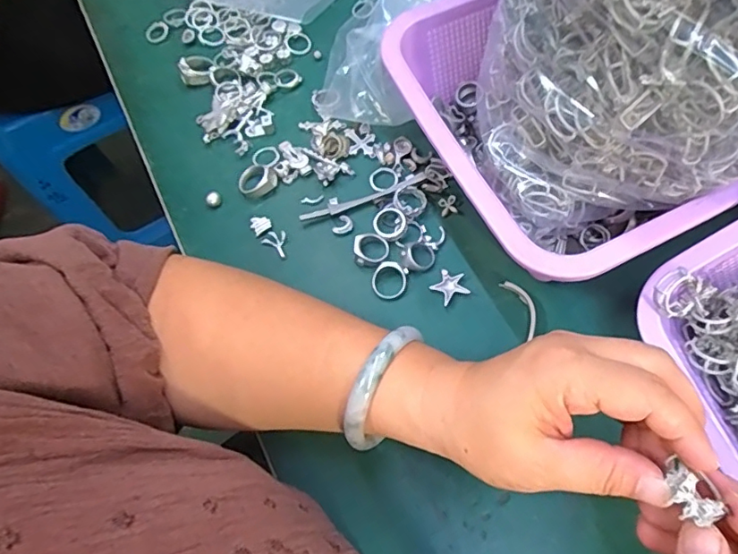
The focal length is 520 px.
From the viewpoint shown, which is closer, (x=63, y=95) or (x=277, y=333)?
(x=277, y=333)

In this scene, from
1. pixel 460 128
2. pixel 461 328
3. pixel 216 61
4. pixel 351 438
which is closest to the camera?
pixel 351 438

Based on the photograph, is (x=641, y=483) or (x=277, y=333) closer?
(x=641, y=483)

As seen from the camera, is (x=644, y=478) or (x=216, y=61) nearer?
(x=644, y=478)

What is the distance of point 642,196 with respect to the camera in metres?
0.274

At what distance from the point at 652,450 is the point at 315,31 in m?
0.419

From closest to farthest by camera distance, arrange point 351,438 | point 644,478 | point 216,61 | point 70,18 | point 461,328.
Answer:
point 644,478, point 351,438, point 461,328, point 216,61, point 70,18

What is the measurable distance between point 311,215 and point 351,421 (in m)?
0.177

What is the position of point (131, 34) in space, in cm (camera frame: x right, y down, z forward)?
(-20.4, -21.3, 49.0)

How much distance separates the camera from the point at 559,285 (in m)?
0.331

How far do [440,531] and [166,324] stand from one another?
0.185 metres

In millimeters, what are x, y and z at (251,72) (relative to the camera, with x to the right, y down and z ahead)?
(-94, -169, 447)

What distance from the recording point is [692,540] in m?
0.188

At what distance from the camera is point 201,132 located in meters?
0.427

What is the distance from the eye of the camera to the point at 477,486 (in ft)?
0.952

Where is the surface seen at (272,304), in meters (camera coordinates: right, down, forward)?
(-0.050, 0.015, 0.287)

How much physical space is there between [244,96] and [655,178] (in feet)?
1.047

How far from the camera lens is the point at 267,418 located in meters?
0.289

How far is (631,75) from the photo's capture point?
206 mm

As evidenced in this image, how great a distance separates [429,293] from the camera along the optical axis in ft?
1.135

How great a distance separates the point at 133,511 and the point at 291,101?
1.088 ft

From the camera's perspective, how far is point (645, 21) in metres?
0.185

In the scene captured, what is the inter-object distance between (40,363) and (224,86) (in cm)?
28.7
